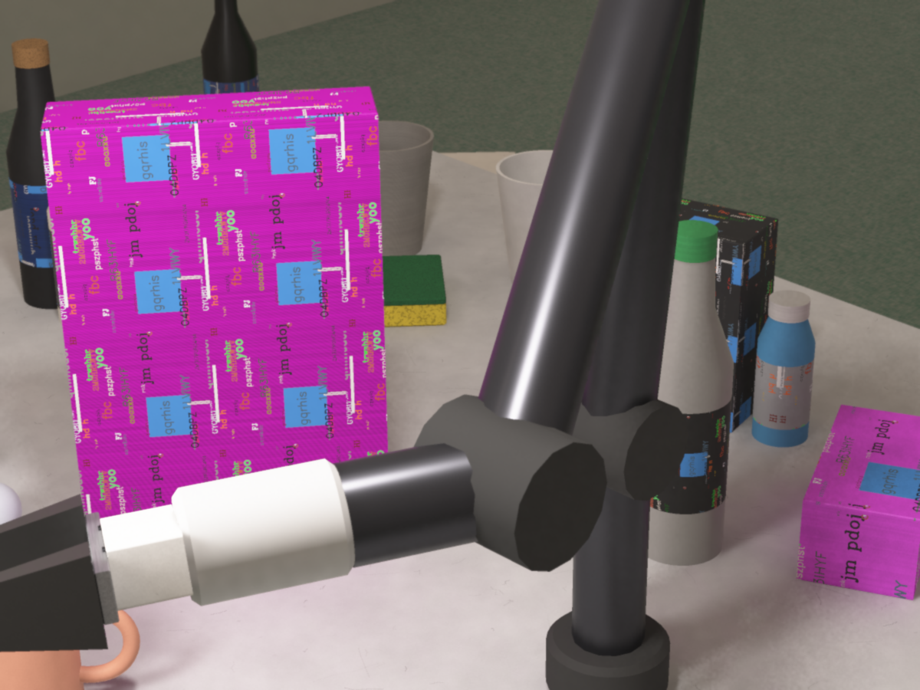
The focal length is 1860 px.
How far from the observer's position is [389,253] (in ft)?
5.626

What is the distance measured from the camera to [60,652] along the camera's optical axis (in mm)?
1073

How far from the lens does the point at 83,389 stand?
118.8 cm

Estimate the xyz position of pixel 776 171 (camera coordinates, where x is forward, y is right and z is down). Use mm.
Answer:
(4360, 743, -408)

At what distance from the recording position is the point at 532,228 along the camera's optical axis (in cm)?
82.7

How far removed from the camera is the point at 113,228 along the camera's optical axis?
1.144 meters

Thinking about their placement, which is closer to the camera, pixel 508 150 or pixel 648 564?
pixel 648 564

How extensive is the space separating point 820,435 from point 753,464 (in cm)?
7.2

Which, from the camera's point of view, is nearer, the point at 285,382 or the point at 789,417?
the point at 285,382

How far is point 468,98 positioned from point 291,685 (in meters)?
3.844

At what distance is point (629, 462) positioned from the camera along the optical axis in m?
1.015

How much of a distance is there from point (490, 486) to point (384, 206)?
968 millimetres

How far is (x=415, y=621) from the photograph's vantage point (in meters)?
1.187

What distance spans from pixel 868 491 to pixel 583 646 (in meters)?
0.238

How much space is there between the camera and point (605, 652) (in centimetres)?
109.0

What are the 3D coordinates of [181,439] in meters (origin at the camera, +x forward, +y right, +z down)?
(1.213, -0.182, 0.062)

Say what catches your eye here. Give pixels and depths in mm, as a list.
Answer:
- sponge (413, 290): 1590 mm

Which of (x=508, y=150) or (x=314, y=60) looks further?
(x=314, y=60)
